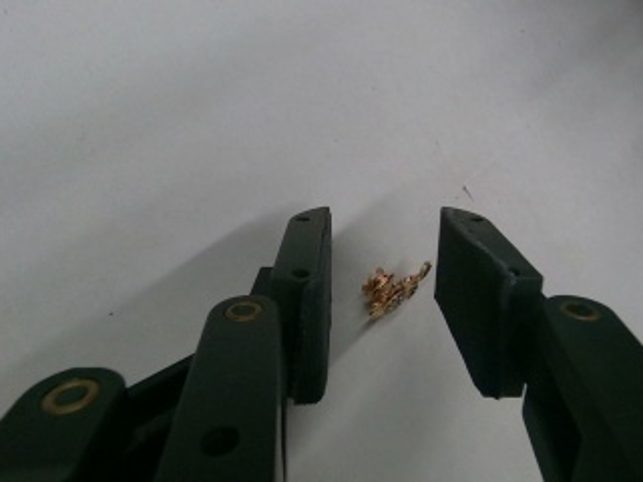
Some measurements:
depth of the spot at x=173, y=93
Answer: 11.7cm
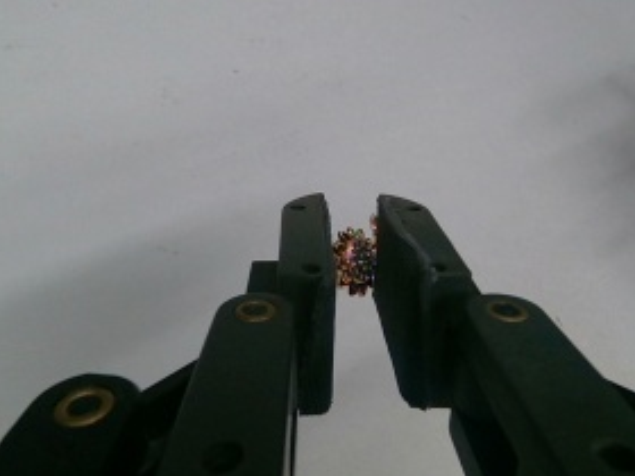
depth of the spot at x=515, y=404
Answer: 5.9cm
